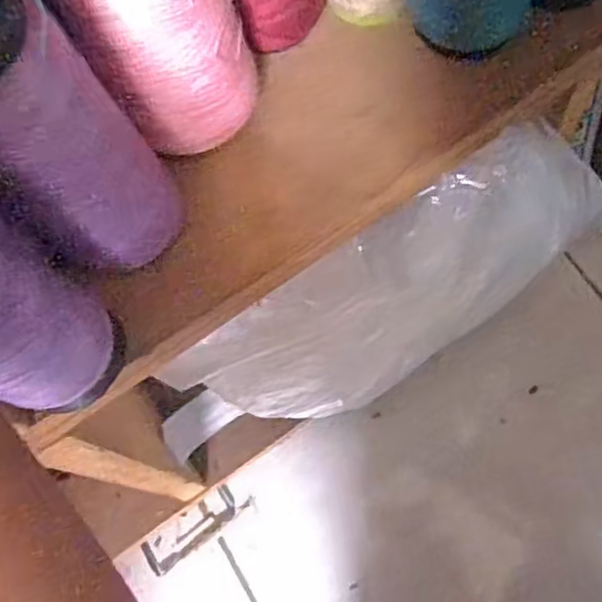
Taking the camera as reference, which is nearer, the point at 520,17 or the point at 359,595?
the point at 520,17

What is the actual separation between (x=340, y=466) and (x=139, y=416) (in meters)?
0.20

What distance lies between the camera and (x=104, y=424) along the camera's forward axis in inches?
16.36

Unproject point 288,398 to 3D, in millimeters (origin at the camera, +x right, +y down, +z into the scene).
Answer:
(-7, 59, 395)

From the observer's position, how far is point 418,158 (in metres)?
0.27

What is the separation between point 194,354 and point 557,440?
1.225ft

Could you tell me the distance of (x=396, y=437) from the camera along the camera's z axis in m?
0.58

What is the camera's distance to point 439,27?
0.26 metres

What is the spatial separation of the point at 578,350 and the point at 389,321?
272 mm

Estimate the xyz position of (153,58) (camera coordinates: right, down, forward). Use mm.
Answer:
(-48, -80, 219)

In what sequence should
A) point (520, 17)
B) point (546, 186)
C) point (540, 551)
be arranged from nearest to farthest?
1. point (520, 17)
2. point (546, 186)
3. point (540, 551)

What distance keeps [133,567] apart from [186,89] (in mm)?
456

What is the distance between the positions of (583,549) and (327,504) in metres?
0.22

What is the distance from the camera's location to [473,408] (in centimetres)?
57.6

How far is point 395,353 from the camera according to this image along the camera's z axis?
0.40 meters

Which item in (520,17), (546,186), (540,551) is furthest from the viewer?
(540,551)

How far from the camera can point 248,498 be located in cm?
57.8

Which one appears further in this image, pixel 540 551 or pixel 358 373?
pixel 540 551

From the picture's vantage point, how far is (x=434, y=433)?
1.893 ft

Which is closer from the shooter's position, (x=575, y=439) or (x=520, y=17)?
(x=520, y=17)

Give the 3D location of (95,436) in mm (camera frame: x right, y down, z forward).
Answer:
(-123, 82, 406)

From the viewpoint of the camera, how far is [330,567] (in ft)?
1.84

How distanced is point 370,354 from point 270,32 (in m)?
0.19
